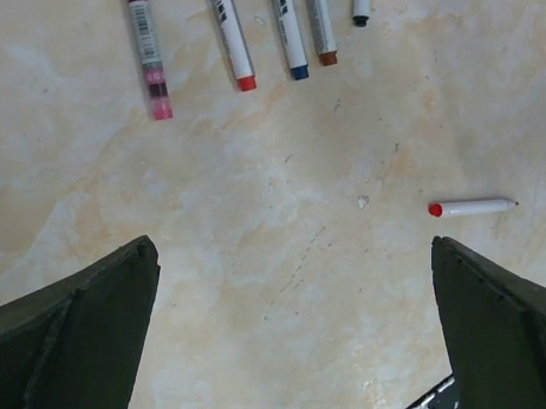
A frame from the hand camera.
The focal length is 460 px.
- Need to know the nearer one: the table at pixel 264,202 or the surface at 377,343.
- The table at pixel 264,202
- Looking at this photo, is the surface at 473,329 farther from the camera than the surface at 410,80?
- No
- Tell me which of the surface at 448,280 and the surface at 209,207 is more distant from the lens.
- The surface at 209,207
